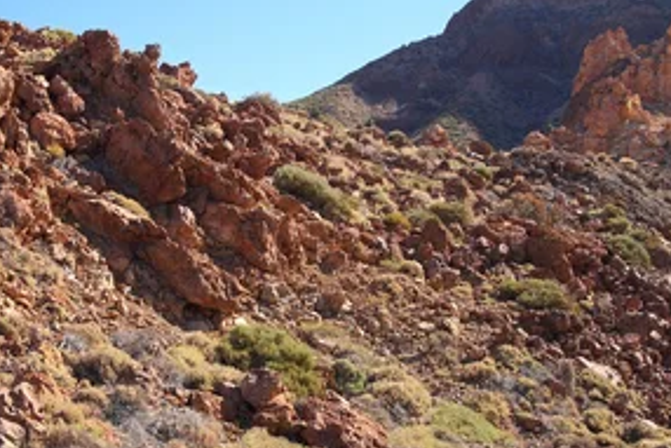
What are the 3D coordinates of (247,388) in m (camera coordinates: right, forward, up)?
(-1.10, 11.85, -2.02)

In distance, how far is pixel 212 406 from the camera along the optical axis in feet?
37.1

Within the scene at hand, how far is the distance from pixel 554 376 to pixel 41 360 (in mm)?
9467

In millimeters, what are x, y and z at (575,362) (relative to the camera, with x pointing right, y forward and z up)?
(4228, 17760, -2441)

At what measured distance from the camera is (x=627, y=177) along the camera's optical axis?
30.7m

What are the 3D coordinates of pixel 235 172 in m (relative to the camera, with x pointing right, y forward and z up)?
(-1.89, 17.84, 0.97)

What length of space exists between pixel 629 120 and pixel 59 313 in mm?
37563

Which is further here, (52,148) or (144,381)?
(52,148)

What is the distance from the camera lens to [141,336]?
12.8 meters

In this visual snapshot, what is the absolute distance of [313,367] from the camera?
14.1 metres

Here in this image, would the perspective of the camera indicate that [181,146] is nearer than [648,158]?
Yes

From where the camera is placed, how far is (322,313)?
1657 centimetres

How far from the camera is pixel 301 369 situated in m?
13.8

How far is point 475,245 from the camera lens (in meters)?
21.4

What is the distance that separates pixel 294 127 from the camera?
25.2 m

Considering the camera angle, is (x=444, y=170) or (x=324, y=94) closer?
(x=444, y=170)

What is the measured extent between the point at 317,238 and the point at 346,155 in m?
6.79

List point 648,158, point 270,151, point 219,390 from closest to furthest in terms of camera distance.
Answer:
point 219,390
point 270,151
point 648,158

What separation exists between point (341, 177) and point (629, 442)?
941 centimetres

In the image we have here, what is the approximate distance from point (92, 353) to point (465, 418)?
5.65 m

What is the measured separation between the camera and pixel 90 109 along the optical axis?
59.2ft

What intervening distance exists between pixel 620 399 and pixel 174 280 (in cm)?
789

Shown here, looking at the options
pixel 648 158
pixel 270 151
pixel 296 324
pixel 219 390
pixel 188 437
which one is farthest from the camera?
pixel 648 158
